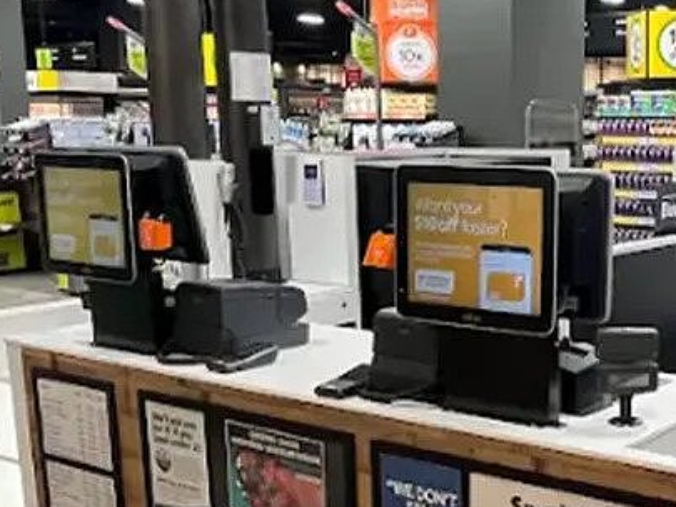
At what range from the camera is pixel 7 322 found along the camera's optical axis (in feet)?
9.97

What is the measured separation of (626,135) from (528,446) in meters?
7.95

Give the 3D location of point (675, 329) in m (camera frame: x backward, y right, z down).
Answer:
(-4.95, 1.88, 0.42)

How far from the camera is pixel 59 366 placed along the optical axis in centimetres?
264

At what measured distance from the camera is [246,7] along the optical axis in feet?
11.4

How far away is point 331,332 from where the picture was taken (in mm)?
2676

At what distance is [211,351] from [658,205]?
3.94m

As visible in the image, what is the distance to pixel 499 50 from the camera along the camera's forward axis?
6.90 metres

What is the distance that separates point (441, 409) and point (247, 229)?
72.3 inches

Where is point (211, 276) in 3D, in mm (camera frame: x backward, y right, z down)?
(-3507, -402, 79)

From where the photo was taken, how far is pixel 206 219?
10.9 feet

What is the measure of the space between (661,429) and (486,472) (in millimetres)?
345

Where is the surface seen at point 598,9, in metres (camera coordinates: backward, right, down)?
(-19.64, 5.71, -5.31)

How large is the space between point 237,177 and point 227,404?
1.42 m

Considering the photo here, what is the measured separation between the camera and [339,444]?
204cm

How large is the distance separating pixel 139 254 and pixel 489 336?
3.25 ft

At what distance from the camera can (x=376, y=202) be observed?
2642mm

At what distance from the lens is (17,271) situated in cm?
1048
